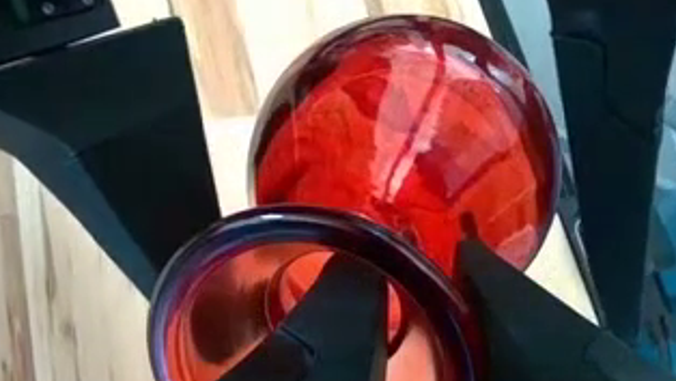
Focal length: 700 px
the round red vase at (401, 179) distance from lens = 12 cm.
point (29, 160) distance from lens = 14 cm.
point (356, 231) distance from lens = 9 cm.
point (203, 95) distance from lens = 40 cm.
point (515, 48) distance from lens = 50 cm.
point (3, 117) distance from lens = 13 cm.
